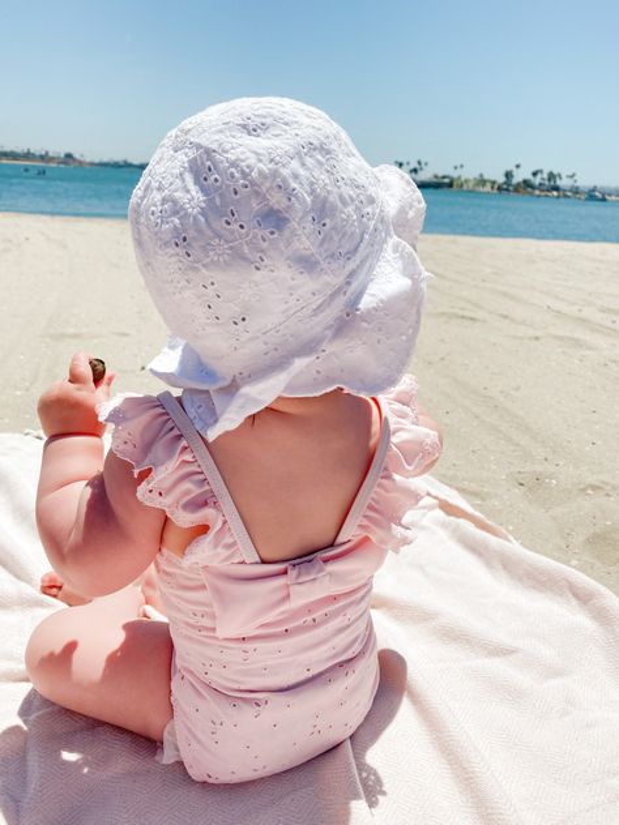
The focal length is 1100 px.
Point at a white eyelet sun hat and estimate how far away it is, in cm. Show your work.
Position in the image: (276, 260)
Opposite edges: (231, 101), (312, 393)
Apparent size = √((312 − 231)² + (393 − 101)²) = 303 px
True size ≈ 18.2 cm
Distance = focal length × true size ÷ apparent size = 1100 × 18.2 ÷ 303 = 66.1 cm
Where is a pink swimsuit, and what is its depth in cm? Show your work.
Position in the image: (257, 611)
Opposite edges: (261, 776), (383, 396)
Apparent size = √((383 − 261)² + (776 − 396)²) = 399 px
True size ≈ 27.9 cm
Distance = focal length × true size ÷ apparent size = 1100 × 27.9 ÷ 399 = 76.9 cm
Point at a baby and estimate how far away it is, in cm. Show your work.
Position in the image: (240, 453)
Opposite edges: (188, 772), (303, 108)
Apparent size = √((303 − 188)² + (772 − 108)²) = 674 px
True size ≈ 44.5 cm
Distance = focal length × true size ÷ apparent size = 1100 × 44.5 ÷ 674 = 72.6 cm
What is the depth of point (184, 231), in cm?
64.0
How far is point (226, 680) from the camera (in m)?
0.774
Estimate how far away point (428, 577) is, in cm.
109.5
